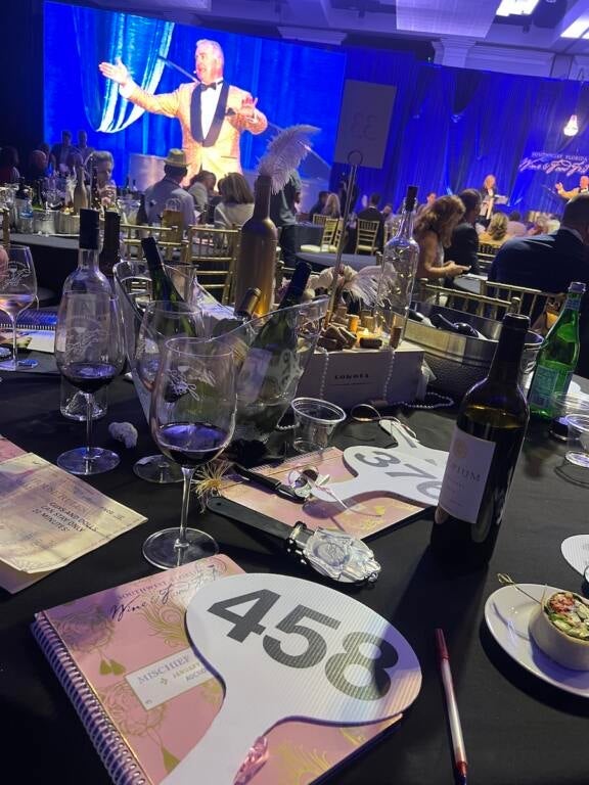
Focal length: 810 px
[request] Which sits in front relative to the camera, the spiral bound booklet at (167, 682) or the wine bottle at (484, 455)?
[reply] The spiral bound booklet.
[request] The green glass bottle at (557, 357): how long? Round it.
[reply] 0.26 metres.
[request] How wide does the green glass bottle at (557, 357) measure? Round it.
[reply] 0.07 metres.
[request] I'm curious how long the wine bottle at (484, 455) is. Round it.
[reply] 0.28 metres.
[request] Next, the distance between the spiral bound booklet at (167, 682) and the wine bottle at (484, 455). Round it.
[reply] 0.40 metres.
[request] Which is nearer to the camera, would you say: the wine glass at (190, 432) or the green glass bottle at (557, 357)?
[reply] The wine glass.
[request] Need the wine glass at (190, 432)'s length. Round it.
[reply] 0.23 metres.
